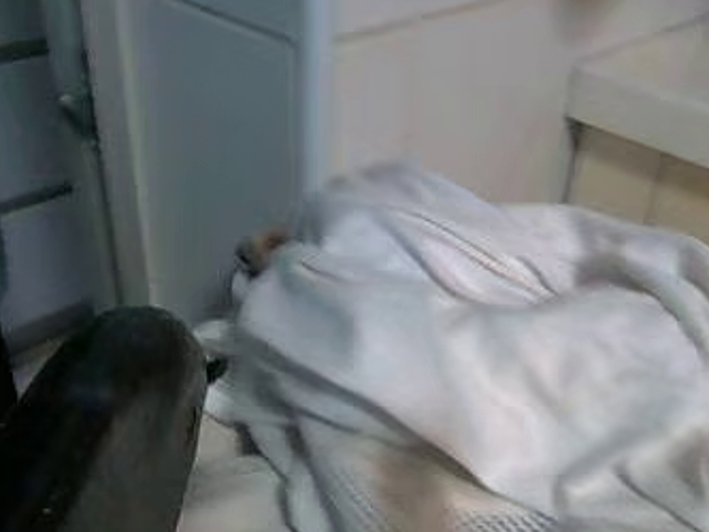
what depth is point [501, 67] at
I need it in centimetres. 47.1
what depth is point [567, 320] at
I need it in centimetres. 24.2
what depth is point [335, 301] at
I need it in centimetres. 25.8
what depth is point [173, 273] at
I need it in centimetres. 51.9
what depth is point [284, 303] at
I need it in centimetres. 27.0
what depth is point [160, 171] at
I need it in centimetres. 48.6
